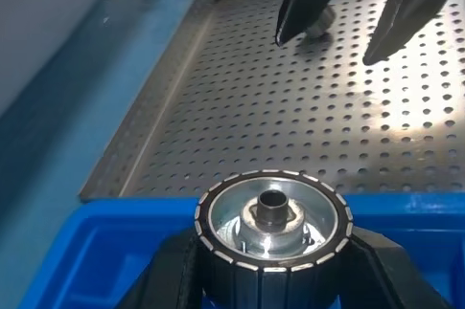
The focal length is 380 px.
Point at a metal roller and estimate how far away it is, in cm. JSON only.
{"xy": [274, 229], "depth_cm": 8.9}
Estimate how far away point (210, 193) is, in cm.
10.2
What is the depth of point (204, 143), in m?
0.360
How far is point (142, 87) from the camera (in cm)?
40.9
